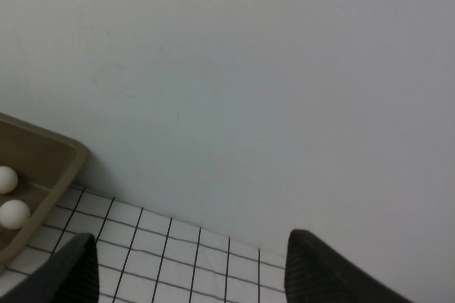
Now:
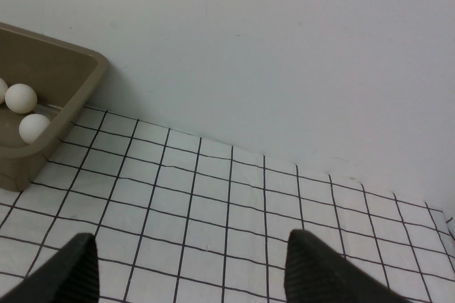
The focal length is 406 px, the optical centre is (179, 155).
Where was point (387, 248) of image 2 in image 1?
out of view
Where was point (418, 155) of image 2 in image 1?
[367, 251]
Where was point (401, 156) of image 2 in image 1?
[352, 251]
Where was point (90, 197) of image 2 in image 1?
hidden
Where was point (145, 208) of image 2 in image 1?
[111, 297]
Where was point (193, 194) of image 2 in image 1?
[158, 281]
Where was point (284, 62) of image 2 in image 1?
[247, 165]
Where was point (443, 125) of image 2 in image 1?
[389, 228]
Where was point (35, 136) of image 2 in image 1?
[13, 225]
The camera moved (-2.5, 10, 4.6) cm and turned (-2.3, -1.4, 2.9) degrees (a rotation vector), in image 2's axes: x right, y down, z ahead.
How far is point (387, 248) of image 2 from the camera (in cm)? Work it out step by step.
Match in image 1: out of view, so can't triangulate
Depth by eye ≈ 50.8 cm
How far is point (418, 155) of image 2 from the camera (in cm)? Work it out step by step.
Match in image 1: (367, 251)
Lens distortion: small
Corrected for the turn = (367, 251) rotated by (2.3, 1.4, -2.9) degrees = (382, 225)
Disparity in y = 225 − 155 = 70 px
Pixels from centre = 225 − 155 = 70 px
Depth = (focal length × move down − pixels from centre × move ahead) ÷ disparity = (406 × 10 − 70 × 4.6) ÷ 70 = (4060 − 322) ÷ 70 = 3738 ÷ 70 = 53.4 cm
